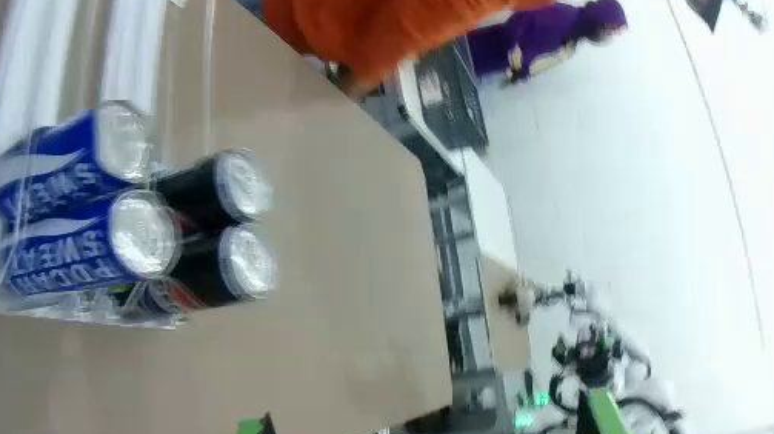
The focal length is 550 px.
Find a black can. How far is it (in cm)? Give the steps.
Position in the image: (223, 190)
Edges: (201, 161), (229, 225)
Apparent size = √((229 - 201)² + (225 - 161)²) = 70 px
Real size ≈ 5.1 cm
Depth = focal length × real size / apparent size = 550 × 5.1 / 70 = 40.1 cm
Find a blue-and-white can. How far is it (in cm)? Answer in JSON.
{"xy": [76, 162], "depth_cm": 26.9}
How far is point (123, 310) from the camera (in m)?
0.40
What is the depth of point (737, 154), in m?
4.05
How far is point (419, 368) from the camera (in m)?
1.11
